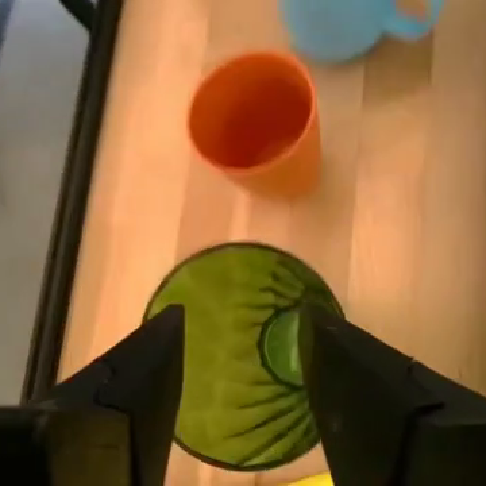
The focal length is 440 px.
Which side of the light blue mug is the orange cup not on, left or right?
right

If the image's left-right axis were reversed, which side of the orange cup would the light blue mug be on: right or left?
left

